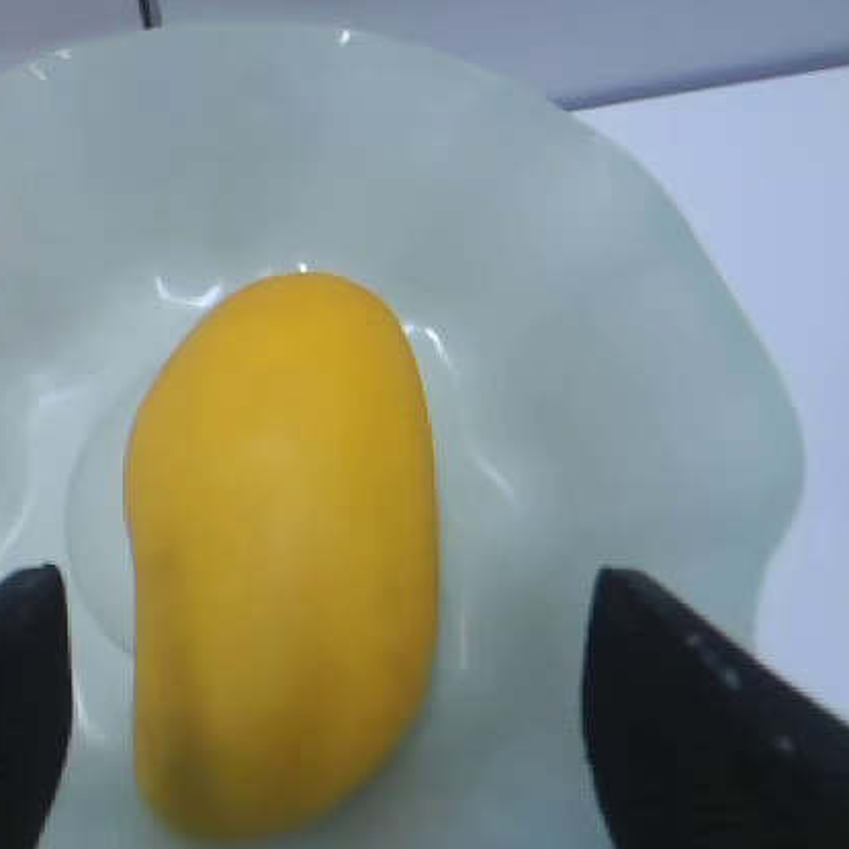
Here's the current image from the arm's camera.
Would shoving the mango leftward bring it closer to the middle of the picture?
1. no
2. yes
1
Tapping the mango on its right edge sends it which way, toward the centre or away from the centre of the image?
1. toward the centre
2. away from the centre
2
